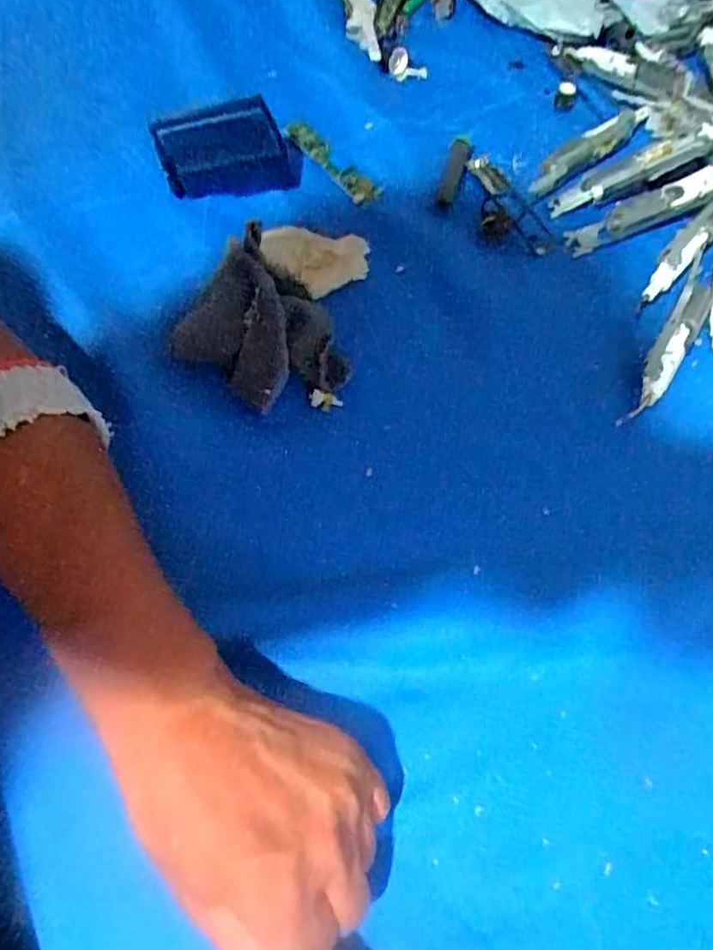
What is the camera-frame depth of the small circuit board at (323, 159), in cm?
46.7
